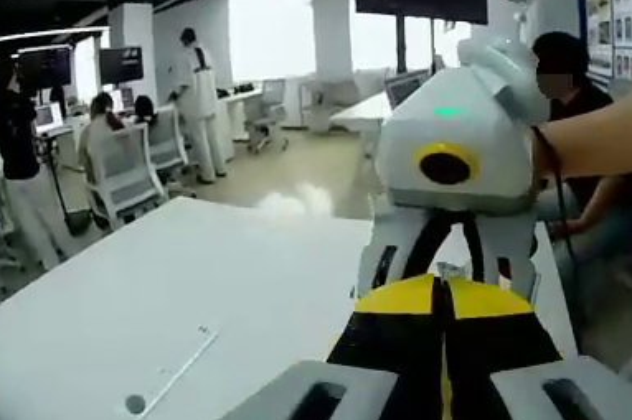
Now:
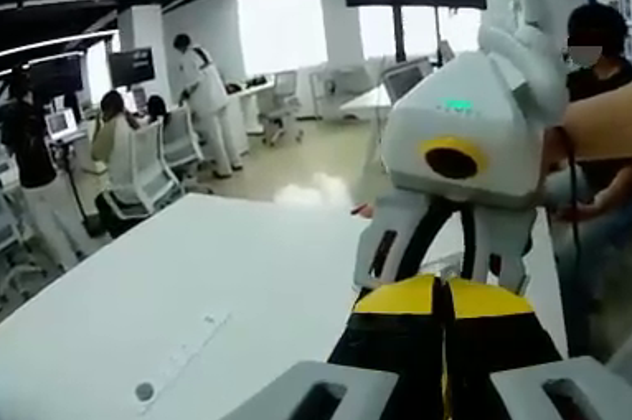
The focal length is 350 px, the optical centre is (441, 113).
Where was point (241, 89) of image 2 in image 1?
[229, 95]
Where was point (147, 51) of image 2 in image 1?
[137, 50]
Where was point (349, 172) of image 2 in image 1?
[335, 184]
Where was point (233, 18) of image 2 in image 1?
[223, 23]
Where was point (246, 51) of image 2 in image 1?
[234, 57]
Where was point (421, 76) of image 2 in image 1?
[417, 87]
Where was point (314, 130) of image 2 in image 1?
[300, 140]
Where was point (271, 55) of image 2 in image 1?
[258, 62]
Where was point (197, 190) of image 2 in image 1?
[182, 194]
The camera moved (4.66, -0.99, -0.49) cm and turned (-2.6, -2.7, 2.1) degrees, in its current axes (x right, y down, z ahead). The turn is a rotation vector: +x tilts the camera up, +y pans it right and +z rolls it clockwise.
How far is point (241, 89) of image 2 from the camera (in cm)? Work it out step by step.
Match in image 1: (229, 95)
Lens distortion: too large to triangulate
Depth ~ 419.8 cm
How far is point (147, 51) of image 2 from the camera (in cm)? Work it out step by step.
Match in image 1: (137, 50)
Lens distortion: too large to triangulate
Depth ~ 266.2 cm
